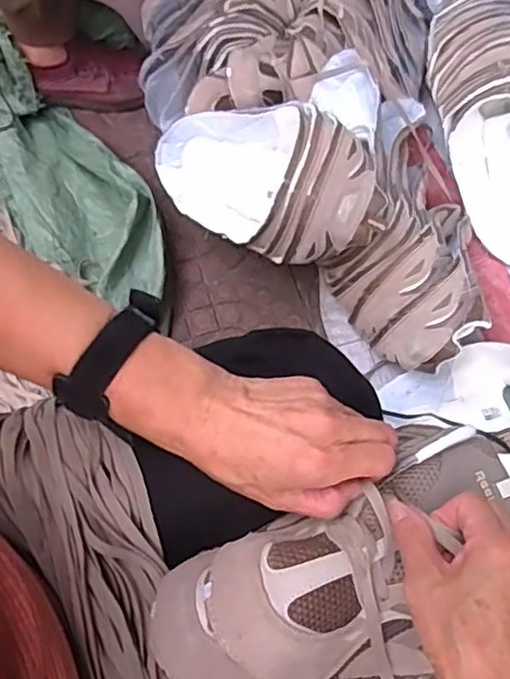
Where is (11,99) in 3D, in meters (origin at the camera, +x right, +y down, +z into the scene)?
(-0.357, -0.354, 1.009)

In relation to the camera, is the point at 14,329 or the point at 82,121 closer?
the point at 14,329

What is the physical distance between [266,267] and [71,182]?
1.042 ft

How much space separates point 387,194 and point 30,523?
0.535 meters

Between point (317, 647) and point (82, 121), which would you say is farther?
point (82, 121)

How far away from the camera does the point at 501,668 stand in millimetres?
273

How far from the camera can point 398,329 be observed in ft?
2.477

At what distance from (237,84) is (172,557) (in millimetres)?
607

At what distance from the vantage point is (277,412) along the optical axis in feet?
1.197

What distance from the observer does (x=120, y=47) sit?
1087mm

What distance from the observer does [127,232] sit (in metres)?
0.885

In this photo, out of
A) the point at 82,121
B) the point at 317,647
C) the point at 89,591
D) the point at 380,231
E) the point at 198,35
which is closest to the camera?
the point at 317,647

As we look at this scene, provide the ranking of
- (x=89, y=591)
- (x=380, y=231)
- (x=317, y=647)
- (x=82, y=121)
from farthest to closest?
(x=82, y=121)
(x=380, y=231)
(x=89, y=591)
(x=317, y=647)

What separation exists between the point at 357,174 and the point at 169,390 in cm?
44.6

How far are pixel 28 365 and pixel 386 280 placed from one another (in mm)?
490

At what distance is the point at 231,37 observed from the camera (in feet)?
2.990

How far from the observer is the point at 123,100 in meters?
1.047

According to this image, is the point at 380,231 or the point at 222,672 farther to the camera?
the point at 380,231

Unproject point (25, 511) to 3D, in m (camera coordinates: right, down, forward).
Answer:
(-0.142, 0.110, 0.409)

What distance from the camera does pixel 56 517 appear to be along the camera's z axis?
0.406 meters

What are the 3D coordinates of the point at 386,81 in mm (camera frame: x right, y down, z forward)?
(187, -358, 897)

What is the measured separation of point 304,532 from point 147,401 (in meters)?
0.133

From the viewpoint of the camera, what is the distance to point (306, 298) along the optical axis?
0.913 metres
